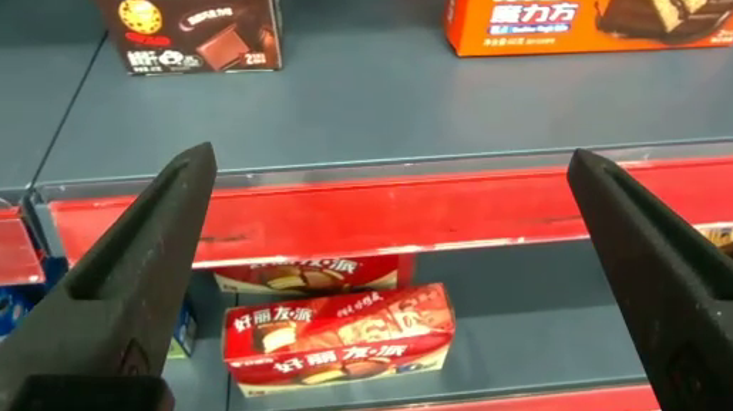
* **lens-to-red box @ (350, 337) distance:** 47.2 centimetres
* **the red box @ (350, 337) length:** 23.5 centimetres
